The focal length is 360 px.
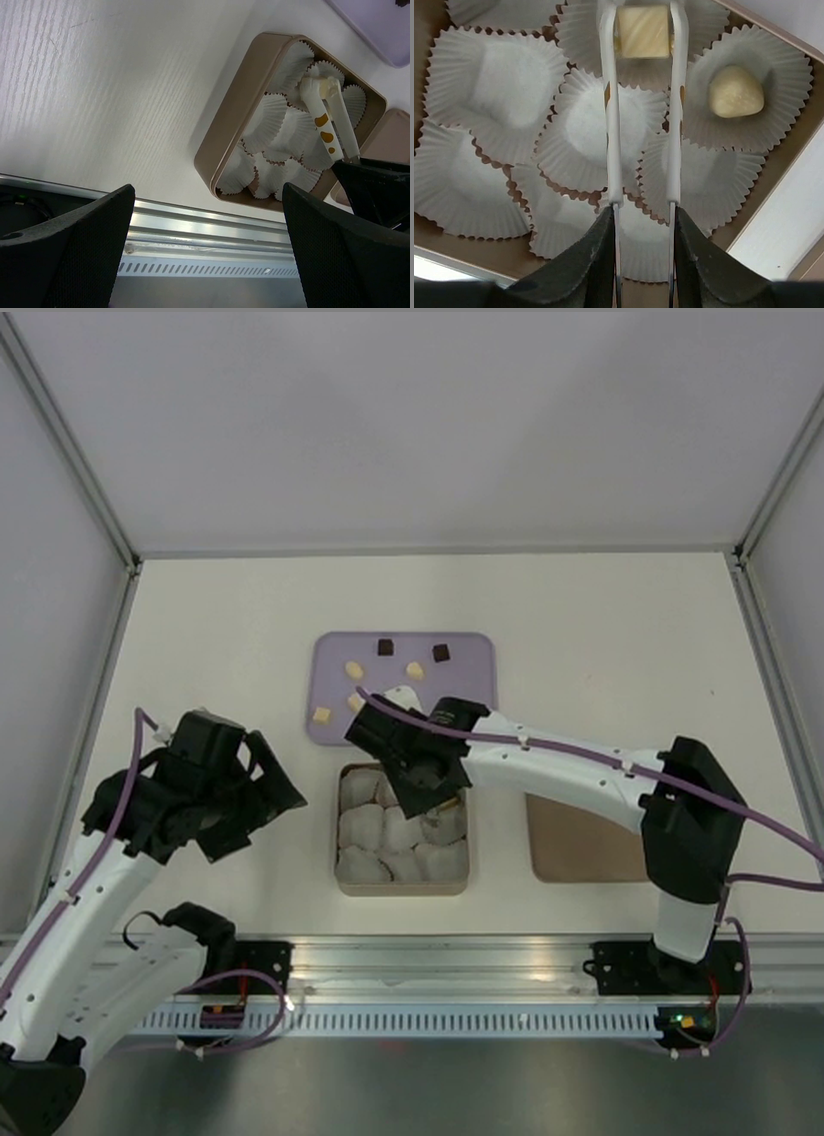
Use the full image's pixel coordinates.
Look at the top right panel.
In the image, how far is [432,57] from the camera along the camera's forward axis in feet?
0.612

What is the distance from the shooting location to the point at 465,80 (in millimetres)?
213

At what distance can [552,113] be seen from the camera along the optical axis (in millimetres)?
192

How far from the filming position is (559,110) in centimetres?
19.8

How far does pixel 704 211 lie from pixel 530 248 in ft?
0.380

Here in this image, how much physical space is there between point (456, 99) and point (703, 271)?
0.605ft

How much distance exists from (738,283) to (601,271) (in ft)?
0.113

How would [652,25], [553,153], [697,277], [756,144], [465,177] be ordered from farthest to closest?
[465,177]
[553,153]
[756,144]
[652,25]
[697,277]

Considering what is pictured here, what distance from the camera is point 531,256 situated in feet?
0.769

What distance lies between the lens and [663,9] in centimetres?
16.4

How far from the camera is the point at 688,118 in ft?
0.661

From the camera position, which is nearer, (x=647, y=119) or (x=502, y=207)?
(x=647, y=119)

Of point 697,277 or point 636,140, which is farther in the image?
point 636,140

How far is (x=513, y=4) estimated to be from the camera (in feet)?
0.650

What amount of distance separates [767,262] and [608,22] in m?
0.217

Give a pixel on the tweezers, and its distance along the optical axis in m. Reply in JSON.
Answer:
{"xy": [672, 109], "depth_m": 0.151}

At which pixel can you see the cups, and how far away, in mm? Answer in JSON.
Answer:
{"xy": [496, 96], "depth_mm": 222}

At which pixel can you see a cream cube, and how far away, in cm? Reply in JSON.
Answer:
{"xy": [641, 30], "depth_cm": 16.8}

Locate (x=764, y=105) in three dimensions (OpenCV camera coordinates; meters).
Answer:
(0.085, -0.029, 0.203)

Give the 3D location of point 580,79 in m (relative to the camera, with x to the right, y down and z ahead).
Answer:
(-0.020, -0.041, 0.200)
